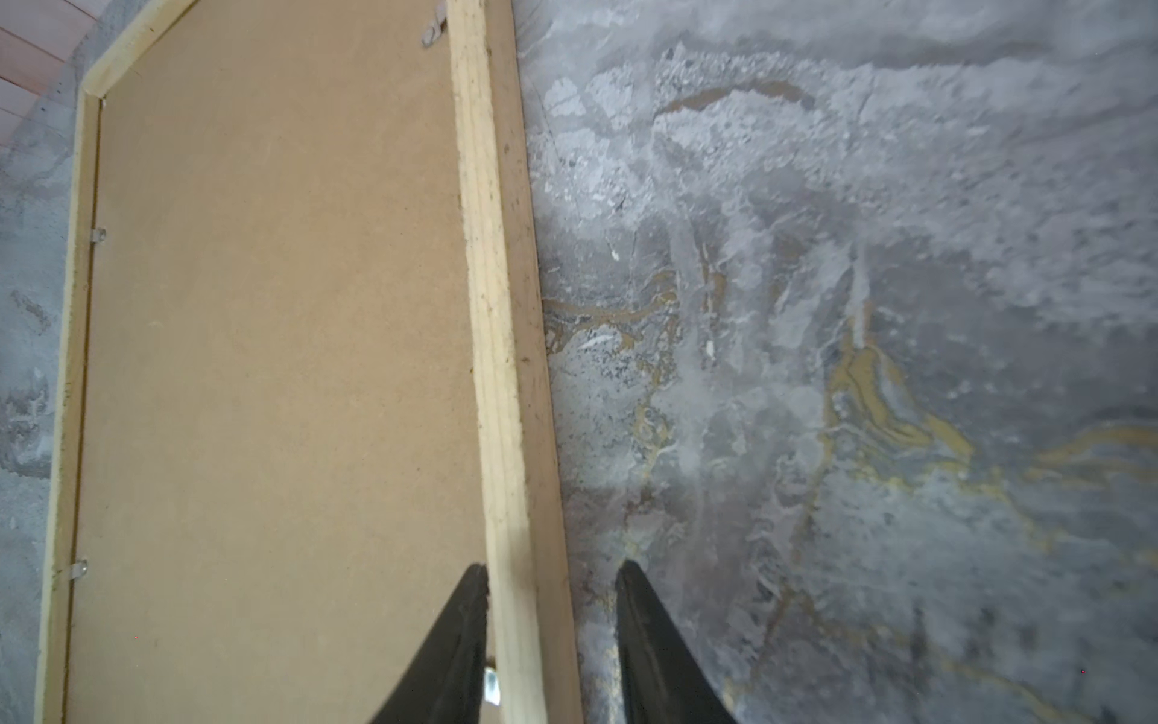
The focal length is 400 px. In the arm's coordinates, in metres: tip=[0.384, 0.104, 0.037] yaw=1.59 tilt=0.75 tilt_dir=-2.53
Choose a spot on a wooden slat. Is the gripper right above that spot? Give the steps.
Wooden slat: pixel (512, 390)
Going straight down, the gripper lands at: (586, 552)
Error right in the image: about -0.014 m
Error up in the image: about 0.043 m
Image right, in the arm's axes = (cos(yaw), sin(yaw)) = (cos(1.59), sin(1.59)) = (-0.019, 1.000)
Image up, in the arm's axes = (-sin(yaw), cos(yaw)) = (-1.000, -0.019)
Move = error right * image right + error up * image up = -0.014 * (-0.019, 1.000) + 0.043 * (-1.000, -0.019) = (-0.043, -0.015) m
New position = tip + move = (0.384, 0.104) + (-0.043, -0.015) = (0.341, 0.089) m
Length of the move = sqrt((-0.043)^2 + (-0.015)^2) = 0.046 m
Lined up (within 0.02 m)? 0.046 >= 0.02, so no
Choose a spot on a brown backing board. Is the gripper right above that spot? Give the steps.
Brown backing board: pixel (279, 529)
Going straight down, the gripper lands at: (586, 552)
Error right in the image: about -0.127 m
Error up in the image: about -0.006 m (measured in the arm's xy plane; from this camera angle, the point appears above the landing spot)
Image right, in the arm's axes = (cos(yaw), sin(yaw)) = (cos(1.59), sin(1.59)) = (-0.019, 1.000)
Image up, in the arm's axes = (-sin(yaw), cos(yaw)) = (-1.000, -0.019)
Move = error right * image right + error up * image up = -0.127 * (-0.019, 1.000) + (-0.006) * (-1.000, -0.019) = (0.008, -0.127) m
New position = tip + move = (0.384, 0.104) + (0.008, -0.127) = (0.392, -0.023) m
Length of the move = sqrt(0.008^2 + (-0.127)^2) = 0.127 m
Lined up (within 0.02 m)? 0.127 >= 0.02, so no
